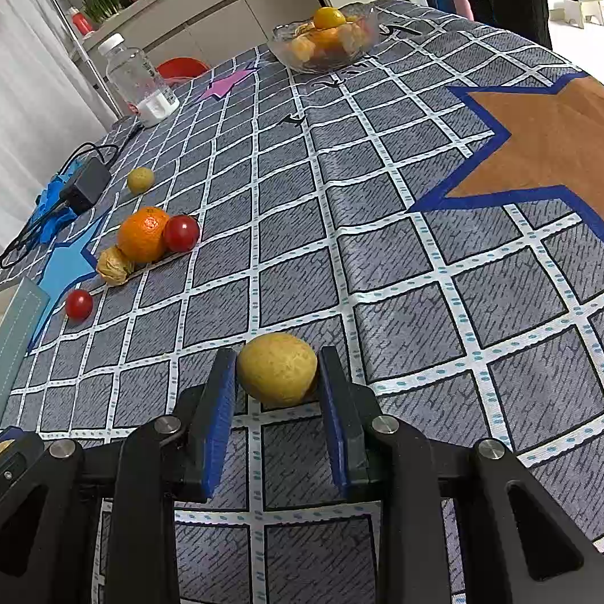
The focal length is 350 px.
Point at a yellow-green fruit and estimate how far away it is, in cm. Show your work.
Position in the image: (275, 367)
Opposite edges: (276, 332), (276, 405)
Apparent span = 405 - 332 = 73 px
Physical span ≈ 2.4 cm
Depth = focal length * physical span / apparent span = 350 * 2.4 / 73 = 11.5 cm
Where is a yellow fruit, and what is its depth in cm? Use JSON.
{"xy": [329, 17], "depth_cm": 30.6}
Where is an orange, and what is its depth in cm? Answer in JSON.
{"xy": [142, 241], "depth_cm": 21.4}
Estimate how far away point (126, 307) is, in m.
0.212
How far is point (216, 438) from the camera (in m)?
0.077
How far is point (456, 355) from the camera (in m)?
0.107
